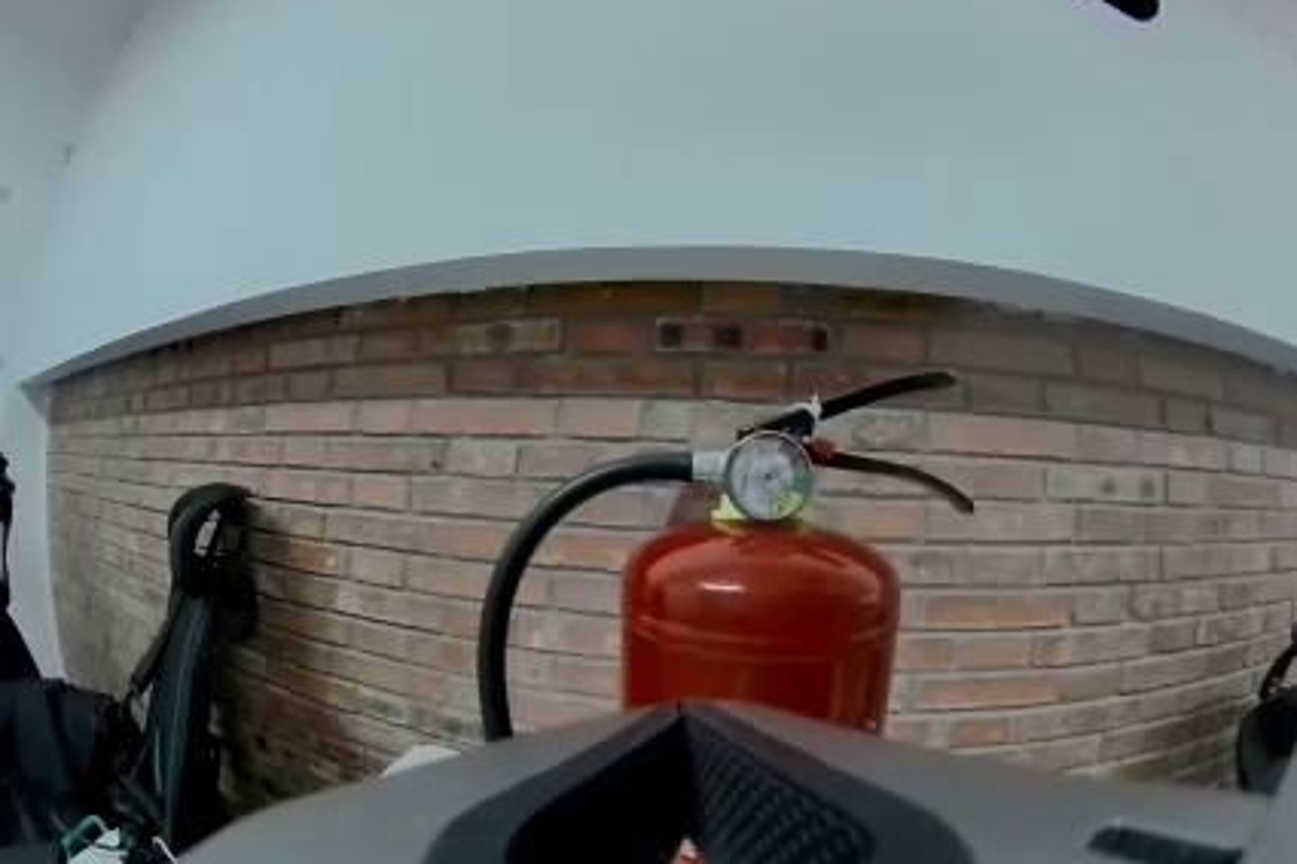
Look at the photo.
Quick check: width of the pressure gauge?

Approx. 0.035 m.

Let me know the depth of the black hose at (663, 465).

Approx. 0.213 m.

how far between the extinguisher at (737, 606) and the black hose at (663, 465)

Approx. 0.077 m.

